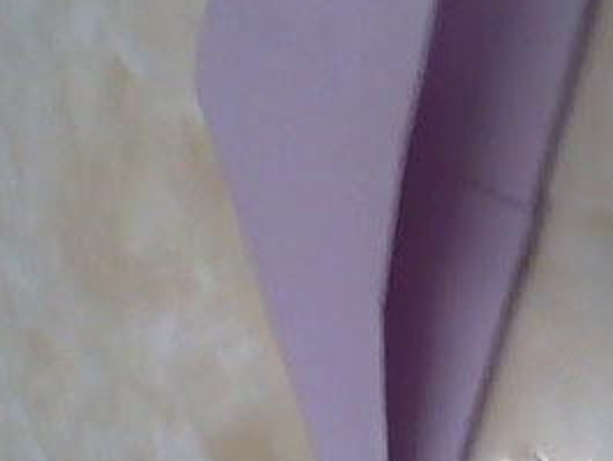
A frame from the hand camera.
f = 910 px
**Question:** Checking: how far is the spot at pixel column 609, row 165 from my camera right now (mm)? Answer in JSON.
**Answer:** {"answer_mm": 133}

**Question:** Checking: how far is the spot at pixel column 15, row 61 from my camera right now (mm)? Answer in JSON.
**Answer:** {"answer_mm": 278}

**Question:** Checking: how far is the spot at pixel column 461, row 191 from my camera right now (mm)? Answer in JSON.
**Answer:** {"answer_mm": 155}

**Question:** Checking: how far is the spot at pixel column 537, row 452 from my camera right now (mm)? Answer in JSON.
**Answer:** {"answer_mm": 144}

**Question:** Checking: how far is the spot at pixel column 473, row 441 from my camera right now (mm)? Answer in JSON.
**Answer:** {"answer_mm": 154}

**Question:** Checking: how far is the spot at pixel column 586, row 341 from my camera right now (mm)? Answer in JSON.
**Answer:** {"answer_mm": 137}

